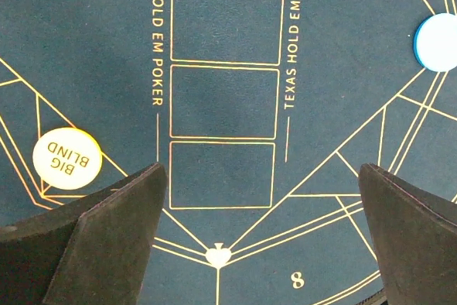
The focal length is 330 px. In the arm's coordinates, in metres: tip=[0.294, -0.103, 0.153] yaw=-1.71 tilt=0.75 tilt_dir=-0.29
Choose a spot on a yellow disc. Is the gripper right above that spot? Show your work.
Yellow disc: at (66, 150)
Going straight down, the gripper lands at: (244, 125)
Offset right in the picture ≈ -0.142 m
Offset up in the picture ≈ -0.017 m
Picture right, in the arm's axes = (cos(yaw), sin(yaw)) = (cos(-1.71), sin(-1.71)) = (-0.139, -0.990)
Picture up, in the arm's axes = (-sin(yaw), cos(yaw)) = (0.990, -0.139)
Move = offset right · picture right + offset up · picture up = -0.142 · (-0.139, -0.990) + (-0.017) · (0.990, -0.139) = (0.003, 0.143) m
Target = tip + move = (0.294, -0.103) + (0.003, 0.143) = (0.297, 0.040) m
Length of the move = √(0.003² + 0.143²) = 0.143 m
Lined up (within 0.02 m)? 0.143 ≥ 0.02, so no
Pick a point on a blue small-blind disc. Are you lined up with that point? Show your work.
Blue small-blind disc: at (441, 34)
Going straight down, the gripper lands at: (244, 125)
Offset right in the picture ≈ 0.173 m
Offset up in the picture ≈ 0.079 m
Picture right, in the arm's axes = (cos(yaw), sin(yaw)) = (cos(-1.71), sin(-1.71)) = (-0.139, -0.990)
Picture up, in the arm's axes = (-sin(yaw), cos(yaw)) = (0.990, -0.139)
Move = offset right · picture right + offset up · picture up = 0.173 · (-0.139, -0.990) + 0.079 · (0.990, -0.139) = (0.054, -0.182) m
Target = tip + move = (0.294, -0.103) + (0.054, -0.182) = (0.348, -0.285) m
Length of the move = √(0.054² + (-0.182)²) = 0.190 m
Lined up (within 0.02 m)? 0.190 ≥ 0.02, so no
